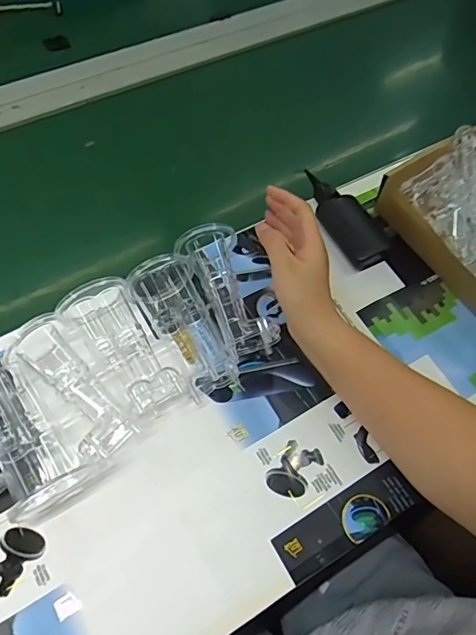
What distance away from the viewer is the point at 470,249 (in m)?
0.49

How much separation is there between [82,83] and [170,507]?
588 mm

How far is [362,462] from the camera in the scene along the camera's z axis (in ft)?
1.42

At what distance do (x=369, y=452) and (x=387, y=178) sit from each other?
30.2 centimetres

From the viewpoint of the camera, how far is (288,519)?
40.8cm

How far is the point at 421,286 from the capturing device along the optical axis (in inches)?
20.76

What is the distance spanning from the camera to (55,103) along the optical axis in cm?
66.7

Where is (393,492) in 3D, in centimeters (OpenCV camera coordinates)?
(14.0, 15.7, 41.9)

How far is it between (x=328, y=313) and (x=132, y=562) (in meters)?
0.27

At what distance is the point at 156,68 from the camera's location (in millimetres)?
698

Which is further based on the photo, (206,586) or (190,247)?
(190,247)

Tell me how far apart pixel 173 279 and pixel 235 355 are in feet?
0.32

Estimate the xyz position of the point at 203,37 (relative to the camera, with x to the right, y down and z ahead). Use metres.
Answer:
(-0.054, -0.443, 0.758)

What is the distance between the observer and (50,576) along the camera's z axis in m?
0.39

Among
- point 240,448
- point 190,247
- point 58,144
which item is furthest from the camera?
point 58,144

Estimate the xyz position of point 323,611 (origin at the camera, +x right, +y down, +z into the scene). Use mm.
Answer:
(93, 318, 509)

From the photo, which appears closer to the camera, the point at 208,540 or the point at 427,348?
the point at 208,540

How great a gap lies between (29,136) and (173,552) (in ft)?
1.70

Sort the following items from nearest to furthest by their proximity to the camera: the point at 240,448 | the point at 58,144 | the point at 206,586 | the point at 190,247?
1. the point at 206,586
2. the point at 240,448
3. the point at 190,247
4. the point at 58,144

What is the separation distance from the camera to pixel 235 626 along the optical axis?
0.38 meters

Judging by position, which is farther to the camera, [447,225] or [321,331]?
[447,225]

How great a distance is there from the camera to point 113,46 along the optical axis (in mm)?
754

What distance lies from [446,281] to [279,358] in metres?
0.20
